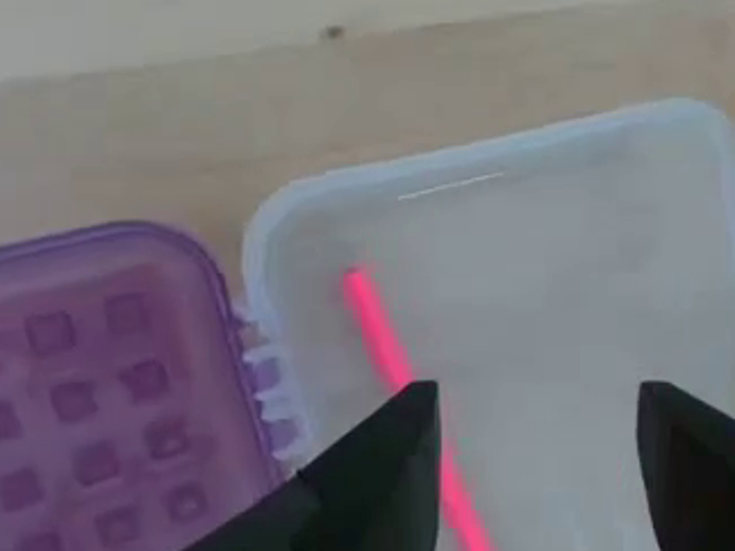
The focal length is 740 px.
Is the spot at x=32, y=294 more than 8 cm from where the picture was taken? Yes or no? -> yes
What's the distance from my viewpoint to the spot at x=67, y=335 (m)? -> roughly 0.18 m
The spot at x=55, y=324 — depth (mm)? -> roughly 183 mm
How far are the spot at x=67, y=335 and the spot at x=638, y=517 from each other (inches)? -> roughly 7 in
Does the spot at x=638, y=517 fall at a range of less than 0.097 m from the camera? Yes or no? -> no
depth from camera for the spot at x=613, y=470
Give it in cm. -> roughly 22 cm
